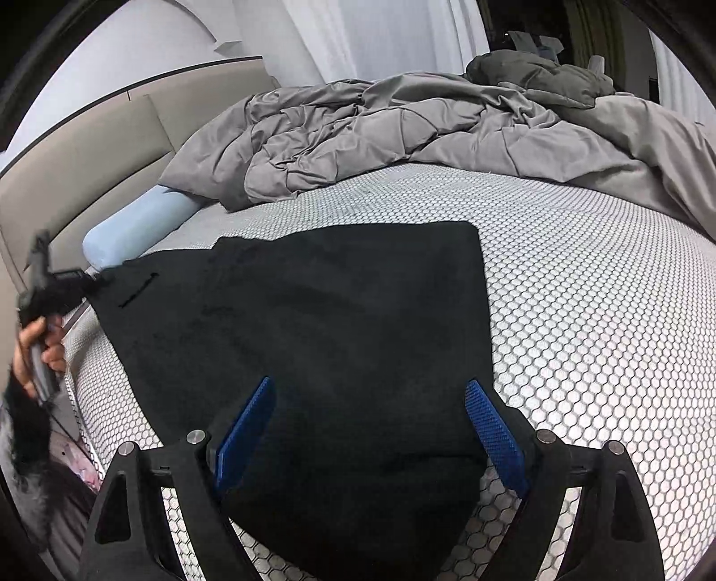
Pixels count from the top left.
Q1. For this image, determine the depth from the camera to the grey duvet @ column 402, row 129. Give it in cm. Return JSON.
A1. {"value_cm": 49.6}

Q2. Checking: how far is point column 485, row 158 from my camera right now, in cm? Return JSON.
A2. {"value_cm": 42.5}

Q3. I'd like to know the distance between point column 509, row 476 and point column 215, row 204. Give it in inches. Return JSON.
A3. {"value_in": 34.2}

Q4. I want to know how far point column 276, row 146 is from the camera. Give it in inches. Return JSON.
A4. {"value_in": 22.6}

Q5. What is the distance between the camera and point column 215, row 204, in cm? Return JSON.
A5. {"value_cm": 67.6}

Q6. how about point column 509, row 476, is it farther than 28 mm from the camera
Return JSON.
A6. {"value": true}

